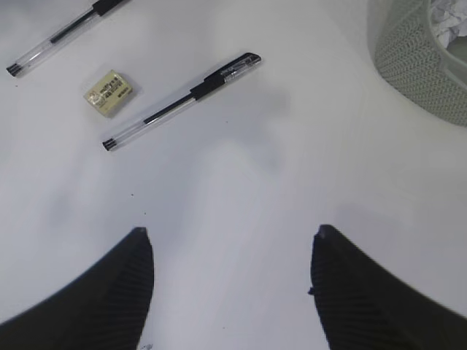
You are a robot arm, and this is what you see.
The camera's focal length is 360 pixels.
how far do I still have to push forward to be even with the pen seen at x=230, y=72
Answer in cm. Approximately 21.4cm
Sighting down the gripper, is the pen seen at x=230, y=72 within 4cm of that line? Yes
